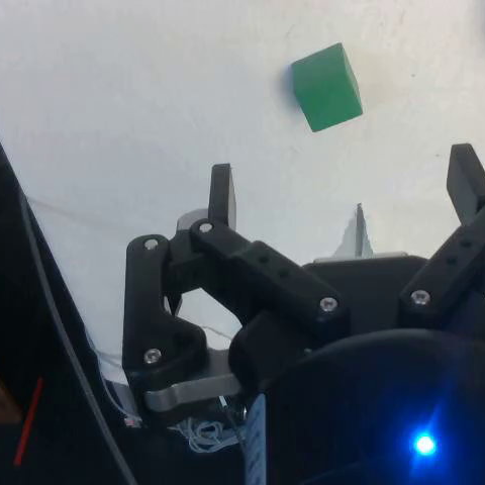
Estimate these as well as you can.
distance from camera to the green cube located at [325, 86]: 54 centimeters
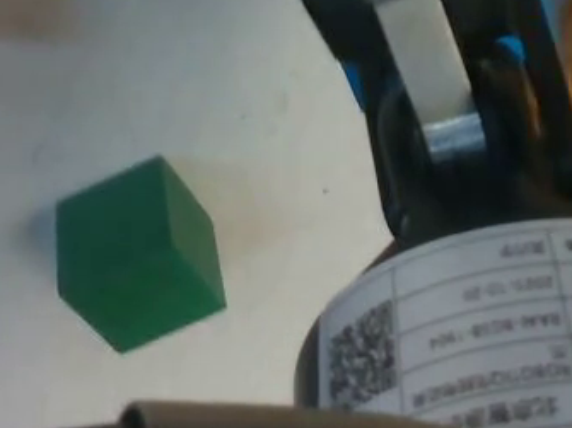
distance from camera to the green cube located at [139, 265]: 40 centimeters
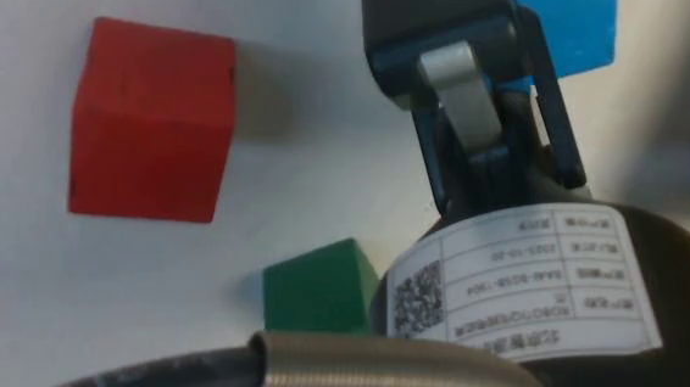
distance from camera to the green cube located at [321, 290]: 35 centimeters
